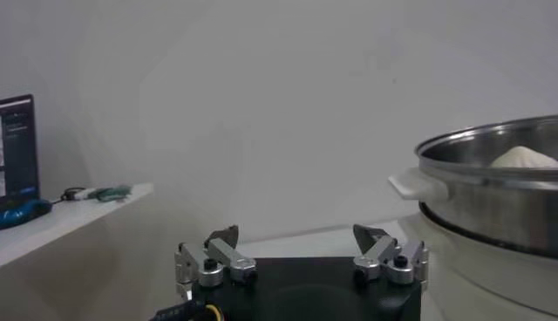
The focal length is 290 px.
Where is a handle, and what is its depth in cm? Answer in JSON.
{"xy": [417, 187], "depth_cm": 30.6}
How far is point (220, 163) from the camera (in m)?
0.711
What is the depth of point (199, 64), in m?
0.673
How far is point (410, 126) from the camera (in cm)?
65.5
